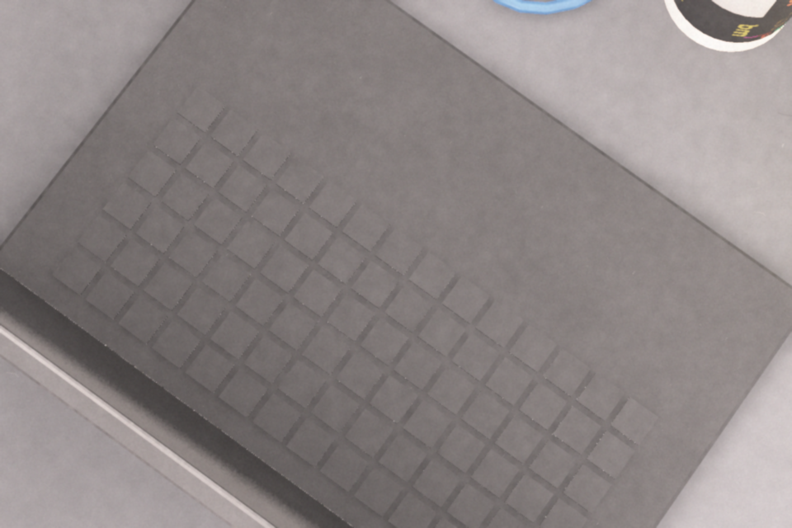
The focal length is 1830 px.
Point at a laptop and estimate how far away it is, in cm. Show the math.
Location: (377, 287)
Opposite edges: (102, 115), (664, 515)
Size in the image = sqrt((664 - 102)^2 + (515 - 115)^2) = 690 px
True size: about 31.8 cm
Distance = focal length * true size / size in the image = 1830 * 31.8 / 690 = 84.3 cm
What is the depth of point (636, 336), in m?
0.844
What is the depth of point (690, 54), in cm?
87.9
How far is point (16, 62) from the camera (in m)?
0.865
